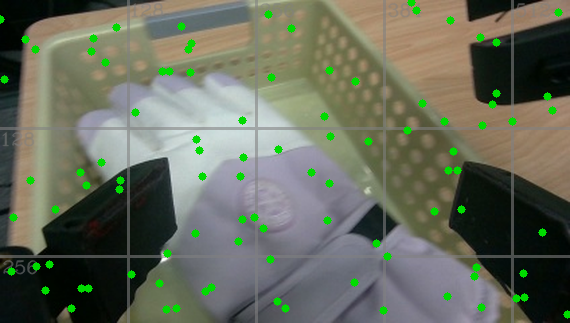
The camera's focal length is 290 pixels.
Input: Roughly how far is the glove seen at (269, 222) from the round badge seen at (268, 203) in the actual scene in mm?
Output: Around 10 millimeters.
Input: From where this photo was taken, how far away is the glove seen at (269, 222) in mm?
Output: Around 145 millimeters.
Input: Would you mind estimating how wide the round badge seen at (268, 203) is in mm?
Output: Around 25 millimeters.
